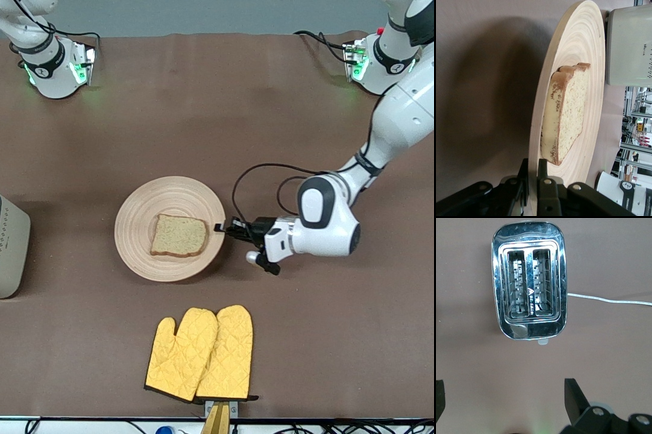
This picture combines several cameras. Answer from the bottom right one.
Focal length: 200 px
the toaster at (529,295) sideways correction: 3.8 cm to the right
